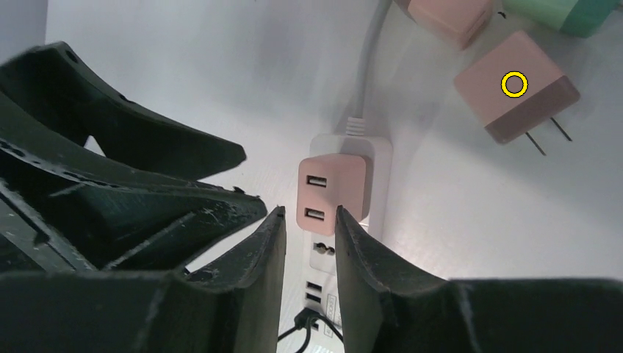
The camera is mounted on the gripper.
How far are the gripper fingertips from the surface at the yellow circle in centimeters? Straight-line range from the fingertips to the surface at the yellow circle: 12.1cm.
